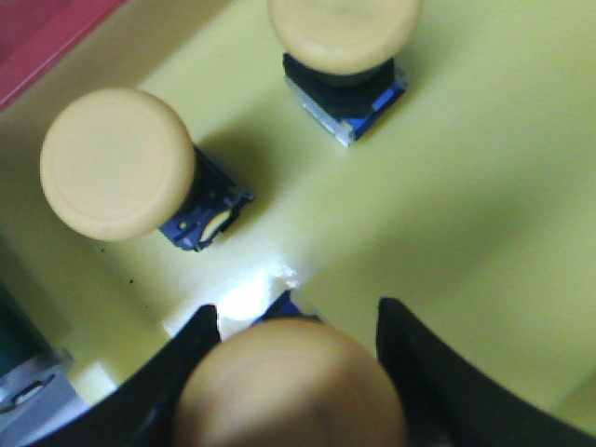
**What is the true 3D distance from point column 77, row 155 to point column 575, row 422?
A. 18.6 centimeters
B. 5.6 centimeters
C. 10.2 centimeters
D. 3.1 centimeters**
A.

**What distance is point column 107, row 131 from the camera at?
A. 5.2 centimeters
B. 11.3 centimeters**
B.

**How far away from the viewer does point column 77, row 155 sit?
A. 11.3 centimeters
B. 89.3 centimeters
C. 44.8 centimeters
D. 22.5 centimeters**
A.

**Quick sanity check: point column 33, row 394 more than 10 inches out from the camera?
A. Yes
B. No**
B.

